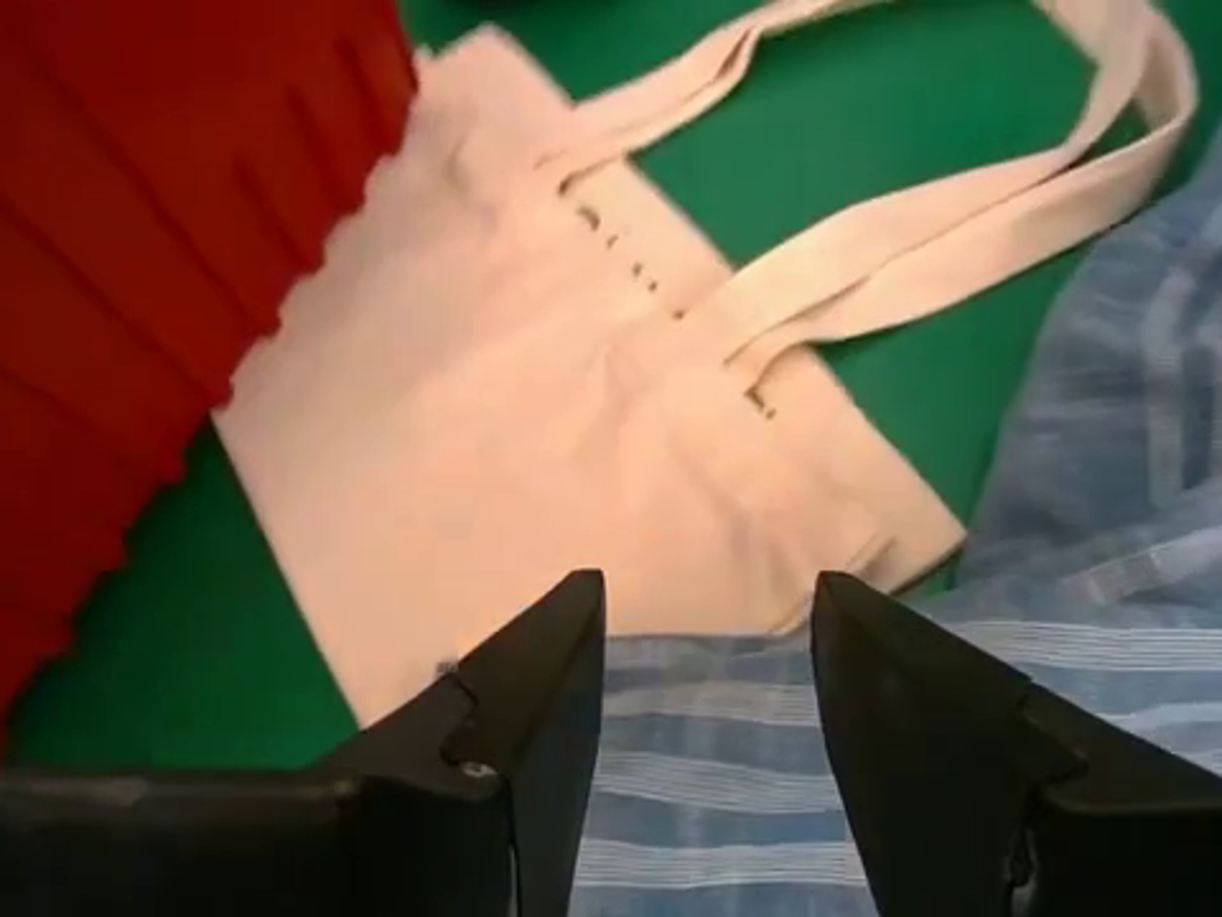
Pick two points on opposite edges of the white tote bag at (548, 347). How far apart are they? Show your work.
True size ~ 32.5 cm
Edges: (217, 421), (1115, 222)
Apparent size = sqrt((1115 - 217)**2 + (421 - 222)**2) = 920 px
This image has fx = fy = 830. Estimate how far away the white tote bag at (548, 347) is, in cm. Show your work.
Depth = focal length * true size / apparent size = 830 * 32.5 / 920 = 29.3 cm
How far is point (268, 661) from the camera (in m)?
0.259
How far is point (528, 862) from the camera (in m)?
0.066
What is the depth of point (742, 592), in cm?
24.1
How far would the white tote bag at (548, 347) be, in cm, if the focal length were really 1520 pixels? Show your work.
Depth = focal length * true size / apparent size = 1520 * 32.5 / 920 = 53.7 cm
